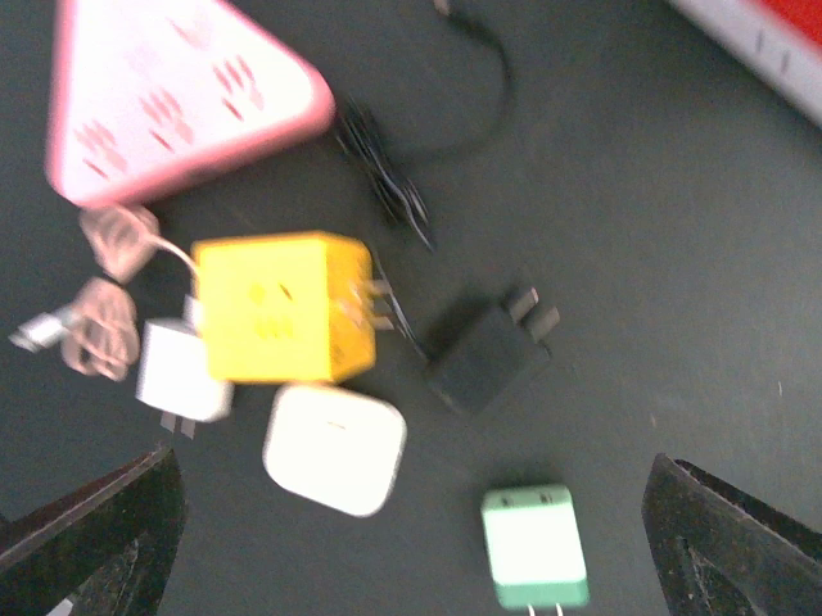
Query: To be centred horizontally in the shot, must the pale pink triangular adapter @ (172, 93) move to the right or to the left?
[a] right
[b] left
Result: a
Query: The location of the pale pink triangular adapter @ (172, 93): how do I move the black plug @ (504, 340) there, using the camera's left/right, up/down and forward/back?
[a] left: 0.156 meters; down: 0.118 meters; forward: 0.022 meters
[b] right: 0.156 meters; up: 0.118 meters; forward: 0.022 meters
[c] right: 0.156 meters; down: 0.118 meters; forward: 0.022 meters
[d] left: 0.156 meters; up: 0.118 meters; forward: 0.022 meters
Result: d
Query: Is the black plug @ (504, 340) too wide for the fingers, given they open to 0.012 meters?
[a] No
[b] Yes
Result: b
